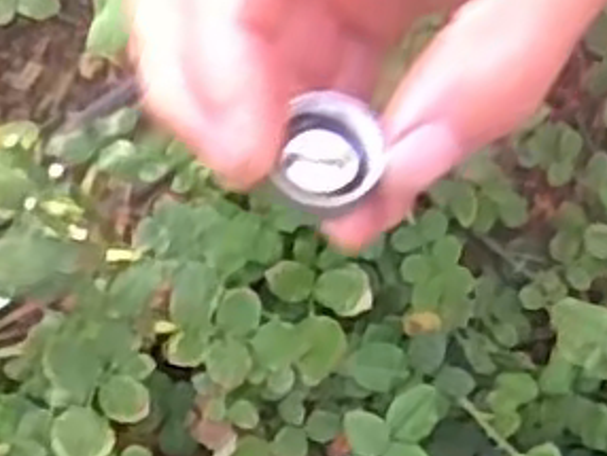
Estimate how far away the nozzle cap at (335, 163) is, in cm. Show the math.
Endpoints: (327, 91), (327, 218)
Real size ≈ 2.4 cm
Apparent size = 218 − 91 = 127 px
Focal length ≈ 1240 px
Distance = focal length × real size / apparent size = 1240 × 2.4 / 127 = 23.4 cm
